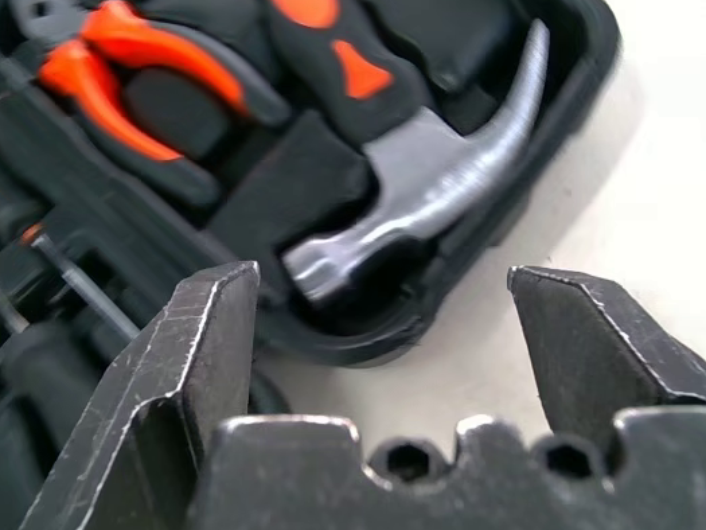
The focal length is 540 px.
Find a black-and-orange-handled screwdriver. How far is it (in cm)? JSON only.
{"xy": [370, 89], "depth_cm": 15.8}
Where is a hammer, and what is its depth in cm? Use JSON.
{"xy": [435, 172], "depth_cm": 14.8}
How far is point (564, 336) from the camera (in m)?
0.083
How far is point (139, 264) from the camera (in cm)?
16.7
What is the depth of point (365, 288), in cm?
15.2
